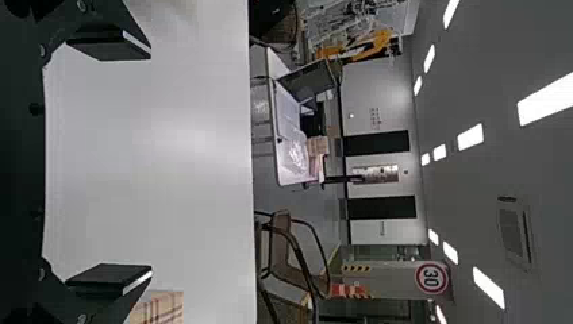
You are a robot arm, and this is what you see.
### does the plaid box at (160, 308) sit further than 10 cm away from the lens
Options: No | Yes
Yes

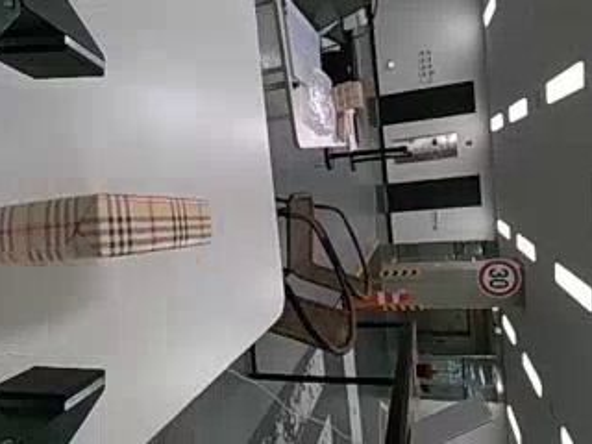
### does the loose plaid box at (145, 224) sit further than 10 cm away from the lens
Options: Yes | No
Yes

